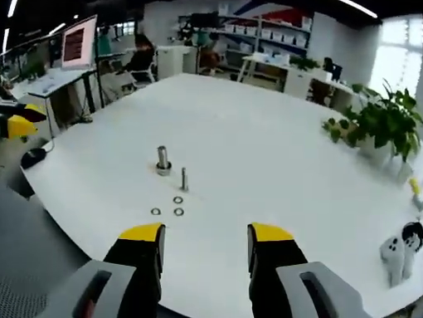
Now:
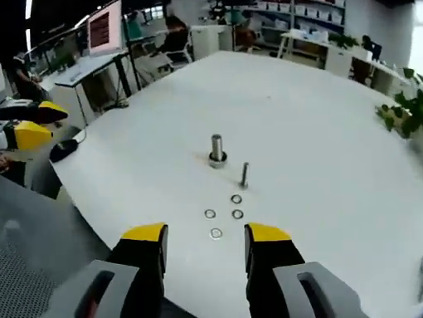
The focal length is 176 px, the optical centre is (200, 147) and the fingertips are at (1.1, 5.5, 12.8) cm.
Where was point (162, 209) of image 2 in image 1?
[117, 209]
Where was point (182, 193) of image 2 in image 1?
[134, 195]
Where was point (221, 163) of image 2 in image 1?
[166, 171]
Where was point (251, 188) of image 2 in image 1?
[191, 191]
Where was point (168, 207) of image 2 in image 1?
[120, 208]
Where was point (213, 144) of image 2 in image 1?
[159, 154]
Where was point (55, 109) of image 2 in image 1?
[37, 111]
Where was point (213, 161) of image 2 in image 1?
[160, 169]
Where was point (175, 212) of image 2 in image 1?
[127, 211]
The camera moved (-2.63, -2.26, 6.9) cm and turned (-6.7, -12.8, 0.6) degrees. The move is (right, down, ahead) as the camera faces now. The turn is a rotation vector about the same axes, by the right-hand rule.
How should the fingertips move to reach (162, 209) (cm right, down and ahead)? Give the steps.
Same point in image 1: (117, 209)
Lens distortion: too large to triangulate
Depth ≈ 28.3 cm
Right of the camera ≈ -6.4 cm
Down from the camera ≈ 10.7 cm
Offset = (right, down, depth) − fingertips = (-6.4, 10.7, 28.3) − (1.1, 5.5, 12.8) = (-7.5, 5.2, 15.5) cm
Between the fingers? no
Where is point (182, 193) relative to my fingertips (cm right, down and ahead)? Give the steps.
Same point in image 1: (134, 195)
Lens distortion: too large to triangulate
Depth ≈ 30.6 cm
Right of the camera ≈ -3.1 cm
Down from the camera ≈ 8.2 cm
Offset = (right, down, depth) − fingertips = (-3.1, 8.2, 30.6) − (1.1, 5.5, 12.8) = (-4.2, 2.7, 17.8) cm
Between the fingers? no
